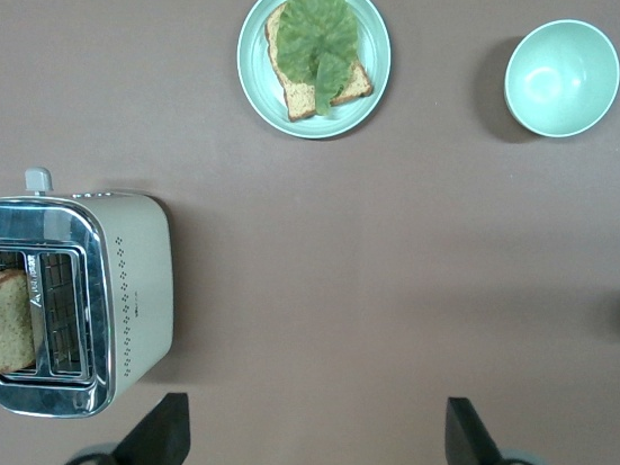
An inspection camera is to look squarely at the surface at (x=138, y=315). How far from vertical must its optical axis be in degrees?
89
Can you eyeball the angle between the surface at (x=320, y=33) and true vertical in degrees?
87
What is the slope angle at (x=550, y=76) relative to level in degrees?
6
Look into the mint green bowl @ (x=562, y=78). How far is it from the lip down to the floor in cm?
4
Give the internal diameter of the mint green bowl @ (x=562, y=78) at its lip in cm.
12
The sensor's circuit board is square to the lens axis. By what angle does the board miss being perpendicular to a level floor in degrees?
80
